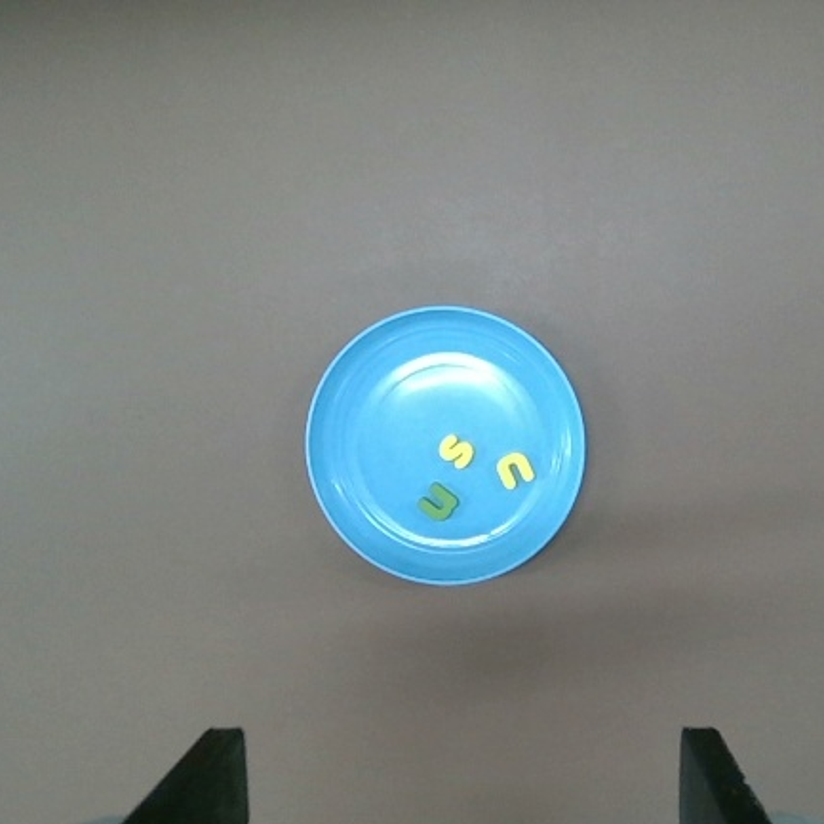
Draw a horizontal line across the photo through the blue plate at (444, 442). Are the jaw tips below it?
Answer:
yes
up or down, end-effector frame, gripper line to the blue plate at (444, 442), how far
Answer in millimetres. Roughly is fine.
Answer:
up 46
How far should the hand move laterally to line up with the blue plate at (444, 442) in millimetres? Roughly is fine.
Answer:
left 40
